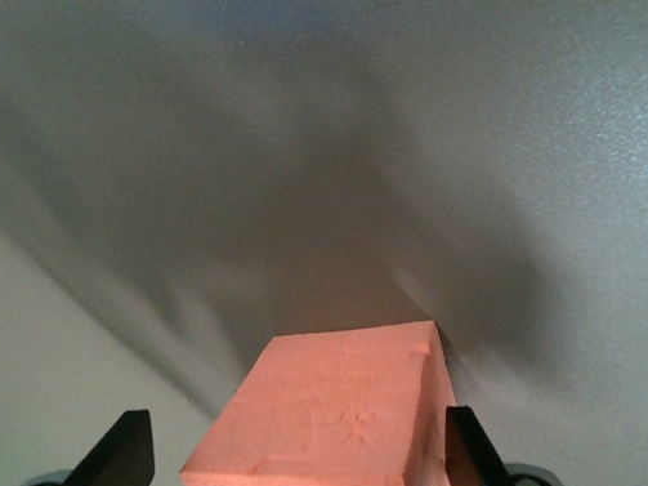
Looking at the spot at pixel <455, 155> and the spot at pixel <117, 155>, the camera sits closer to the spot at pixel <455, 155>.
The spot at pixel <135, 197> is at a depth of 169 mm.
Measured point to point, the spot at pixel <117, 155> and the spot at pixel <455, 155> are 108 mm apart.
Between the spot at pixel <114, 362> and the spot at pixel <496, 382>, the lens is nearest to the spot at pixel <496, 382>.
Of the two, the spot at pixel <3, 361> and the spot at pixel <232, 219>, the one nearest the camera is the spot at pixel <232, 219>.
